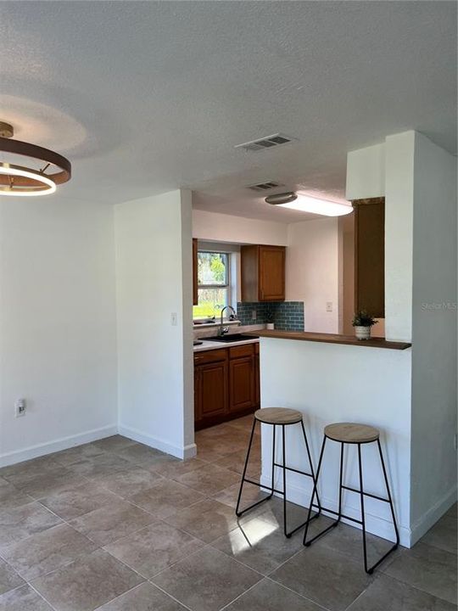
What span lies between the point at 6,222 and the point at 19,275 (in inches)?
17.9

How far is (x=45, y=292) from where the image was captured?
13.1ft

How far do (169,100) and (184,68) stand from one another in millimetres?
312

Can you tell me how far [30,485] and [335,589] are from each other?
7.81 ft

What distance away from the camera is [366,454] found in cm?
267

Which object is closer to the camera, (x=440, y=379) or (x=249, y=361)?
(x=440, y=379)

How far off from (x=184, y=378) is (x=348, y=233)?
3.51m

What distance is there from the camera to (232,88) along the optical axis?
192cm

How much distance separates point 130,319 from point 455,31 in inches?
140

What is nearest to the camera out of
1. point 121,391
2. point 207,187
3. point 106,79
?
point 106,79

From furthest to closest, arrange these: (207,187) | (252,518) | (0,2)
1. (207,187)
2. (252,518)
3. (0,2)

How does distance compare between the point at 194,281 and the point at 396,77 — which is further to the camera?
the point at 194,281

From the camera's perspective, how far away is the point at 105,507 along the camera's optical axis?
9.91 ft

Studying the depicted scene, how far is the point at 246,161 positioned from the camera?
2994 mm

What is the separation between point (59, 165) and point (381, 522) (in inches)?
106

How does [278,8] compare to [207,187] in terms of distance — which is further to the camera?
[207,187]

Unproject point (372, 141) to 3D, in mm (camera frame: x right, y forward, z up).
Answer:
(851, 2604, 972)

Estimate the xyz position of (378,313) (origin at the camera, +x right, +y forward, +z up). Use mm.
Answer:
(978, 2873, -53)

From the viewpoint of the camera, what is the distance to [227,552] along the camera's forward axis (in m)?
2.47

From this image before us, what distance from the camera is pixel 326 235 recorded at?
546cm

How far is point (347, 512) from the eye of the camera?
2766mm

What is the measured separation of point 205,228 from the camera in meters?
4.91

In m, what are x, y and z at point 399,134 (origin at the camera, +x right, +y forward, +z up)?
(0.97, 2.49, 0.97)
